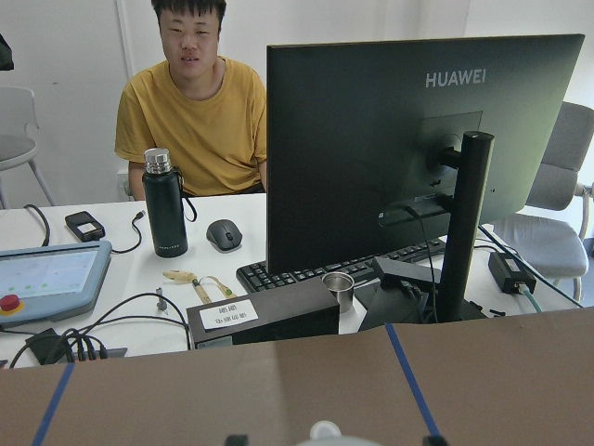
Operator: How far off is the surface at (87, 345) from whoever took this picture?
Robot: 24.0 in
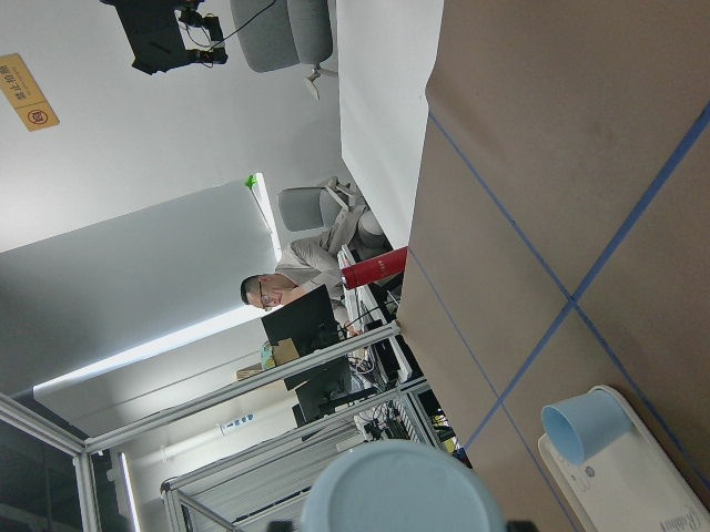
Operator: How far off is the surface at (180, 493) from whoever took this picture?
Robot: 75.1 in
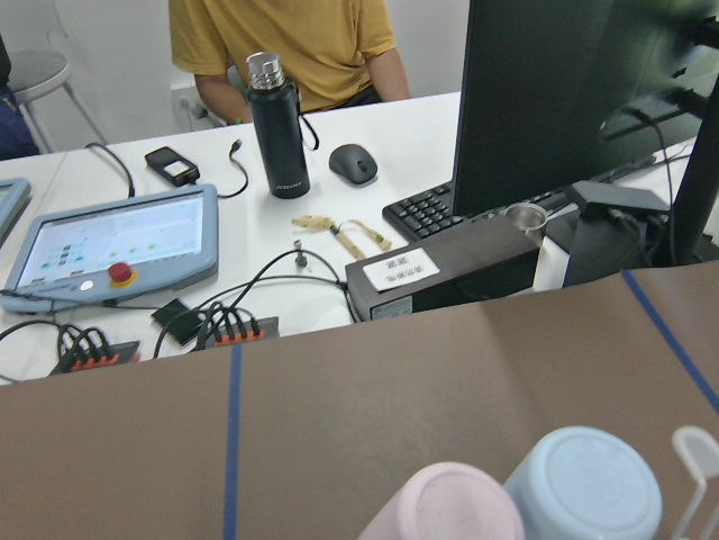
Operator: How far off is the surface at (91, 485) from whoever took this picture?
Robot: 16.4 in
